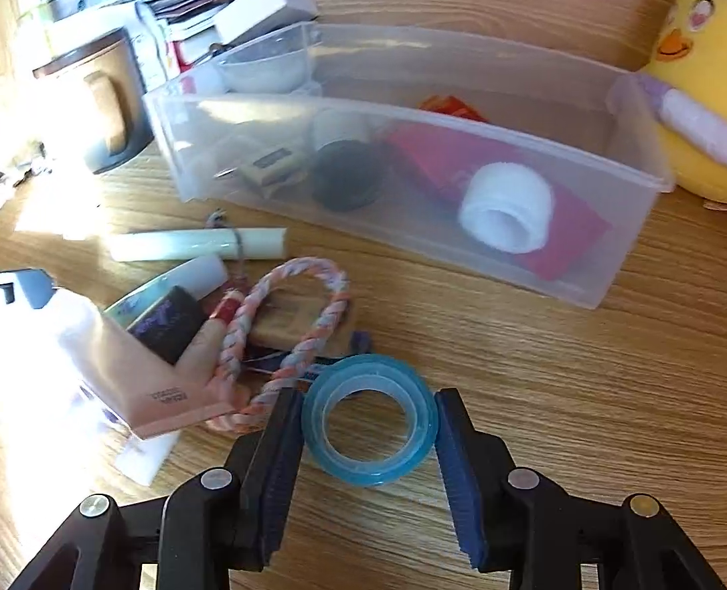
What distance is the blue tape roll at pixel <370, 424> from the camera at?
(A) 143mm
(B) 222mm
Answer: A
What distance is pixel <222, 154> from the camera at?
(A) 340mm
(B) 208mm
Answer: B
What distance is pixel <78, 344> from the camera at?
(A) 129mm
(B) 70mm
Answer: A
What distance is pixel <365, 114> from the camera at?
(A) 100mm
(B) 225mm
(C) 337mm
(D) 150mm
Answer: D
